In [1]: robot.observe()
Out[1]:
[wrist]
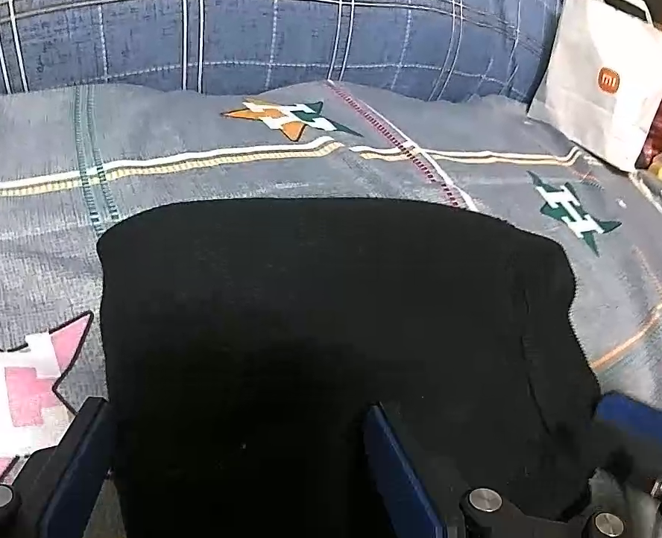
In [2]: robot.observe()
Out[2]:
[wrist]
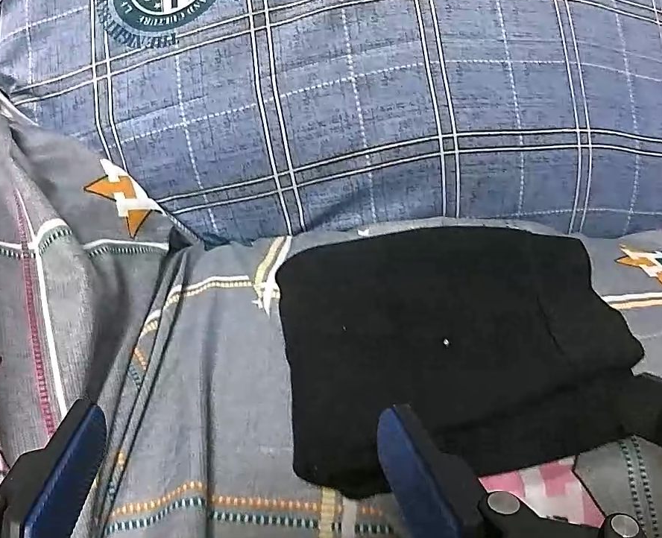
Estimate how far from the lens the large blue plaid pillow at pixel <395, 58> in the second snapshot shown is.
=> Approximately 386 millimeters.
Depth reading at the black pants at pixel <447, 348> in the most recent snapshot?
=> The camera is 251 millimeters from the black pants at pixel <447, 348> in the most recent snapshot.
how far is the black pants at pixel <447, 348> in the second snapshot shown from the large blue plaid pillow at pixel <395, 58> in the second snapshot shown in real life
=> 269 millimeters or so.
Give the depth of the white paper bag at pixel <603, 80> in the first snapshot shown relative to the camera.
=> Roughly 516 millimeters.
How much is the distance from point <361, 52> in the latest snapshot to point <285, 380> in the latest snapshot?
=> That's roughly 289 millimeters.
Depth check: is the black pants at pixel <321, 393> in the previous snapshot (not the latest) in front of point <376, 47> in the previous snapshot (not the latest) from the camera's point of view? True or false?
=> True.
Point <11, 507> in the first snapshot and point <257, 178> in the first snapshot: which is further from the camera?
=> Probably point <257, 178> in the first snapshot.
